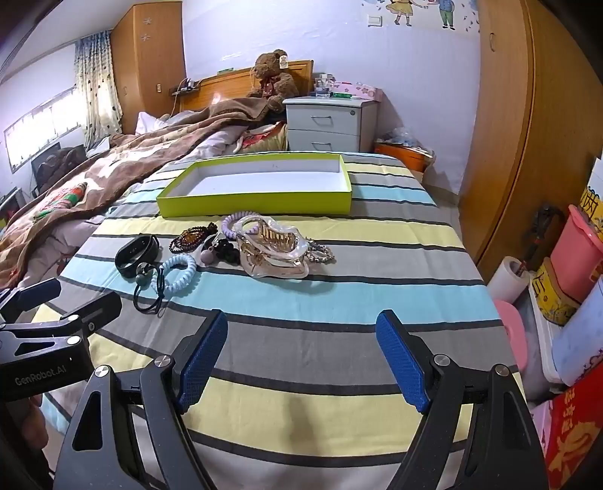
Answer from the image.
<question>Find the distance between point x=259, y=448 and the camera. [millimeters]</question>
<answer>105 mm</answer>
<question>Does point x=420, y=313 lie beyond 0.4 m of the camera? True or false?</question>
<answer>False</answer>
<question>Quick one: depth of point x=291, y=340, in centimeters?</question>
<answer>16.7 cm</answer>
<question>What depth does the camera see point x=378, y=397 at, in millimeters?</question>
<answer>128 mm</answer>
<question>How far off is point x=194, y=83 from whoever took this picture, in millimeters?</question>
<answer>1551 mm</answer>
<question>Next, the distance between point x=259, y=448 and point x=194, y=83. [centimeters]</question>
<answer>241.3 cm</answer>
